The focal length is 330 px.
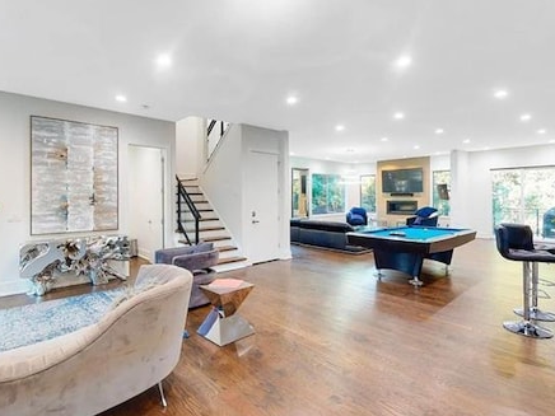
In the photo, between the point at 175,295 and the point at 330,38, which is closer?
the point at 175,295

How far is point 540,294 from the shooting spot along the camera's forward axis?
15.9ft

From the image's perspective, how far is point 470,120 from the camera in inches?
268

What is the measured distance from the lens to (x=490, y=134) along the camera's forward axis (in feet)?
27.2

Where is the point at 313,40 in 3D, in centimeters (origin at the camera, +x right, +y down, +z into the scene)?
(35, -165, 320)

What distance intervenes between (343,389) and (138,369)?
4.80 ft

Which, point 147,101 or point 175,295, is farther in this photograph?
point 147,101

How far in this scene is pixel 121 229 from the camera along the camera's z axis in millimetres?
5843

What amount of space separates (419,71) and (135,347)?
4.22 m

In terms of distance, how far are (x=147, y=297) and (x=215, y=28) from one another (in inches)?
94.8

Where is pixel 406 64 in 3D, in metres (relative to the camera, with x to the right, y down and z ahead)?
(1.50, -1.68, 3.83)

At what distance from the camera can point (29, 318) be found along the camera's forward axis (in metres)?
3.78

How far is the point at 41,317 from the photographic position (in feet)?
12.5

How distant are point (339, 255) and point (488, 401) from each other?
5.58 metres

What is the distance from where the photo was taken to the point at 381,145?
10.1 m

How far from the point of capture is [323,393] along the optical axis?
241cm

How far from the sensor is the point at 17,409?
63.0 inches

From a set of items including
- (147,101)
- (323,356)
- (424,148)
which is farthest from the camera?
(424,148)

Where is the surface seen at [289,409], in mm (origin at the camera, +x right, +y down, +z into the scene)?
(80, 1366, 2238)

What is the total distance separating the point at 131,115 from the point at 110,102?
747mm

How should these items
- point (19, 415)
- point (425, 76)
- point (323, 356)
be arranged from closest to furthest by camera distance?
point (19, 415), point (323, 356), point (425, 76)

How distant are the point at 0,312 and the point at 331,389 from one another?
411cm

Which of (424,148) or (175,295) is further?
(424,148)
